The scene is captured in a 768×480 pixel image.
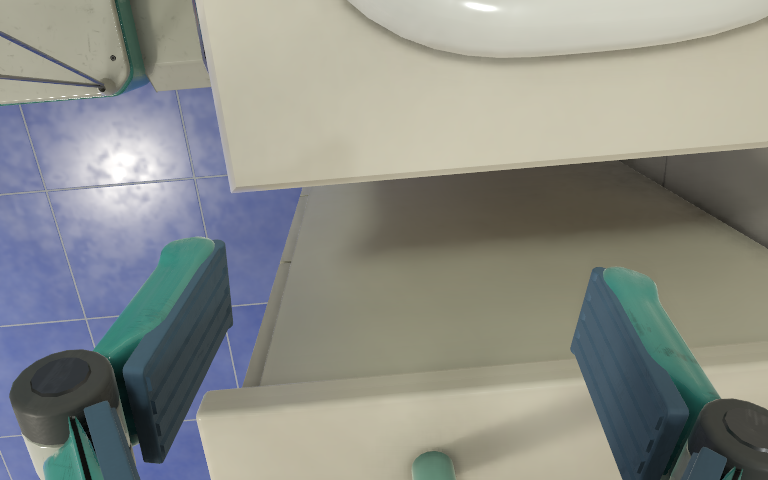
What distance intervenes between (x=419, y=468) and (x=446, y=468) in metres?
0.02

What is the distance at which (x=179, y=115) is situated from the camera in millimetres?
1155

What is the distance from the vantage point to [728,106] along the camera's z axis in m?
0.37

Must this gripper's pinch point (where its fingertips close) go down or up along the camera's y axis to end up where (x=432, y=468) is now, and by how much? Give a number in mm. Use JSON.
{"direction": "down", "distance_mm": 139}

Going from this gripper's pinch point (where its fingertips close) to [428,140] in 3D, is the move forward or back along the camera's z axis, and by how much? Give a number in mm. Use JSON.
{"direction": "forward", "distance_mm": 237}

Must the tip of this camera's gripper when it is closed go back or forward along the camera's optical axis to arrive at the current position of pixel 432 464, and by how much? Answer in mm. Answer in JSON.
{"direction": "forward", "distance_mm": 258}

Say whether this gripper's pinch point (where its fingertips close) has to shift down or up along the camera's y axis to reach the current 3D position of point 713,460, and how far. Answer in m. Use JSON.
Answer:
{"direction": "down", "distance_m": 0.017}

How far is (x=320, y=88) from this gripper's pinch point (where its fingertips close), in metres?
0.25

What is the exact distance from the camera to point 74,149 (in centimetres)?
117.1

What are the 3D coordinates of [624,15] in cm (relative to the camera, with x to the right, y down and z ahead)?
(13.8, -12.9, 33.3)

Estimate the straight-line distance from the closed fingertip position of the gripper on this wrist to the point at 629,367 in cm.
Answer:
5.0

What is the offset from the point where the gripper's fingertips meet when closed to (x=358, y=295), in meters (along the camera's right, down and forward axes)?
(-0.028, 0.036, 0.403)

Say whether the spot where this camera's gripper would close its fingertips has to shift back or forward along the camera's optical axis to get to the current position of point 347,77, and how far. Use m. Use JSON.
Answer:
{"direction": "forward", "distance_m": 0.221}

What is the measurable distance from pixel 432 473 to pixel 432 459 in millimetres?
13

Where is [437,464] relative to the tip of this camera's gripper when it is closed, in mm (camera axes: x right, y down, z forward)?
(32, 137, 258)

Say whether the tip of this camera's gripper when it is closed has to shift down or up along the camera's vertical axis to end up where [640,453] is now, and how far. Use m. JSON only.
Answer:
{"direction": "down", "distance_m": 0.023}

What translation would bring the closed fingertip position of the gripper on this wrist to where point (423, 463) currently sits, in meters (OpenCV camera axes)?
(0.022, 0.138, 0.262)

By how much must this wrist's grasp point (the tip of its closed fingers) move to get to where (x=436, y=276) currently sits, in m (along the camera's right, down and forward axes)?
(0.046, 0.020, 0.427)

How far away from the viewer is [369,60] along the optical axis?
353 millimetres
